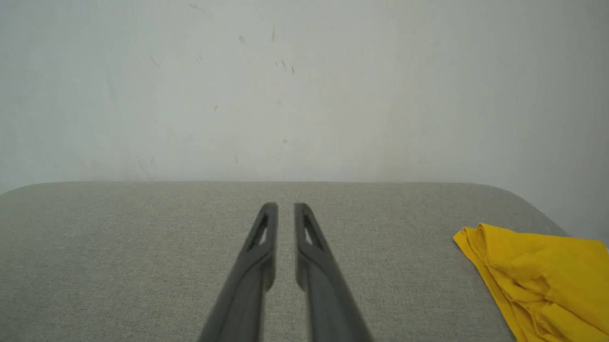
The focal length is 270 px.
**camera-to-point column 543, row 160 minus camera-to-point column 73, row 315? Answer in centimetres.**
Around 34.6 cm.

**Estimate how far from the lens point column 163, row 291 is. Answer in centimetres.**
Around 26.7 cm.

**What's the range from the camera to point column 532, row 36? Answer in centimetres.**
Around 48.6 cm.

